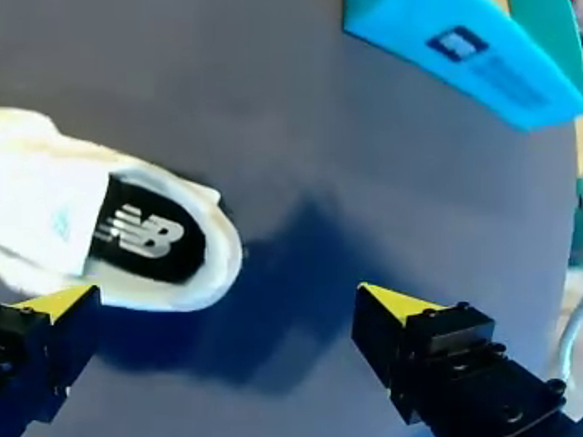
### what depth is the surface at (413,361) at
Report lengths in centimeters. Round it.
About 9 cm from the camera.

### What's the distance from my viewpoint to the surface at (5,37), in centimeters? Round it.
The camera is 19 cm from the surface at (5,37).

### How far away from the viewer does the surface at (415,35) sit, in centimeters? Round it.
It's about 31 cm away.

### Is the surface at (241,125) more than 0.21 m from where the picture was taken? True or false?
true

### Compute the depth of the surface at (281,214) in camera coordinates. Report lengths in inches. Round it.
The camera is 12 in from the surface at (281,214).

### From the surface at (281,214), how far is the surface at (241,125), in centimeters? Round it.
The distance is about 8 cm.

